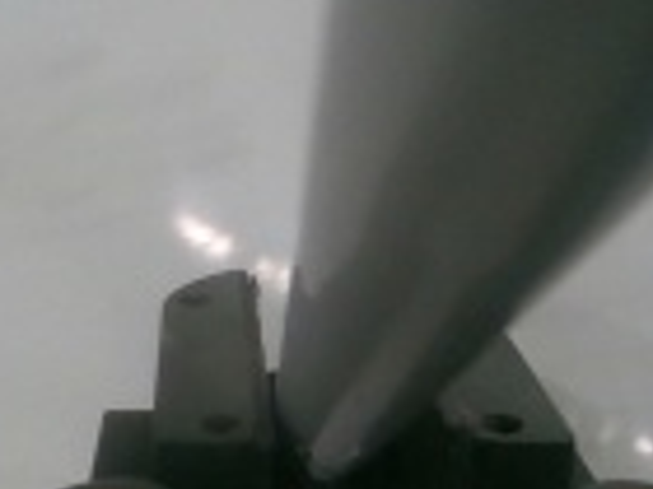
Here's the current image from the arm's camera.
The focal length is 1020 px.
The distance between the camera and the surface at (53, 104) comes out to 6.0 in.
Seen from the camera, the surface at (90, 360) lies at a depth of 5.3 in.
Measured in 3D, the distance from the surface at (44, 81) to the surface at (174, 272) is 1.6 in.
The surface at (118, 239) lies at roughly 5.5 in from the camera.
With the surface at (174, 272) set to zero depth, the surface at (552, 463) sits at -2.3 in.
